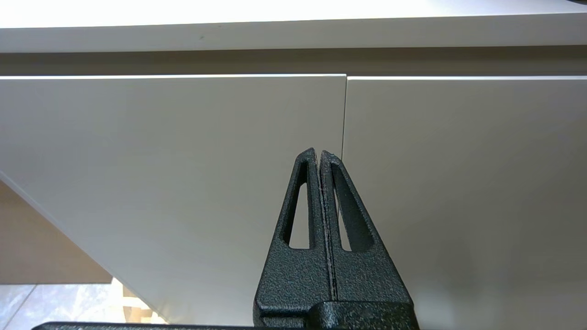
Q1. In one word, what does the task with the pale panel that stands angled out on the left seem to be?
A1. Closing

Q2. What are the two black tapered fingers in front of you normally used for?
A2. They are used for gripping and holding objects.

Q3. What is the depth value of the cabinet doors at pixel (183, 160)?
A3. Around 37 cm.

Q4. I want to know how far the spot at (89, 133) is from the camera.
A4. Around 35 cm.

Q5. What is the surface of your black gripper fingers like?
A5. They have a fine, grainy, matte texture.

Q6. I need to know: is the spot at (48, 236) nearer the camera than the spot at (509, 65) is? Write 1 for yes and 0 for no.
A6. 0

